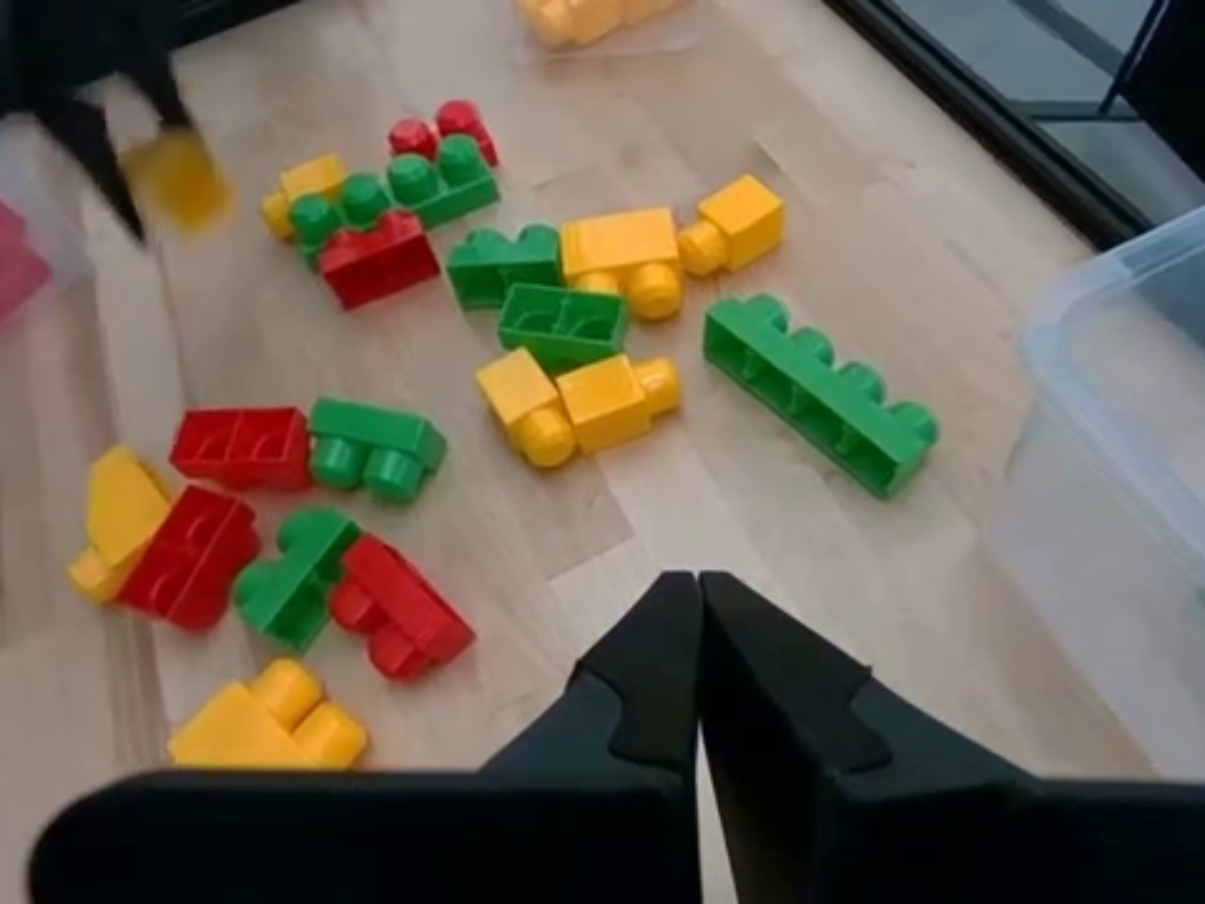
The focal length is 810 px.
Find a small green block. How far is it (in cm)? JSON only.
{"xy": [282, 588], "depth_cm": 36.7}
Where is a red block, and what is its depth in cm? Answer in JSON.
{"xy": [387, 606], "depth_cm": 35.9}
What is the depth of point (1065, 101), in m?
1.668
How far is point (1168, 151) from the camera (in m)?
1.546
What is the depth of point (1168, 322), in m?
0.293
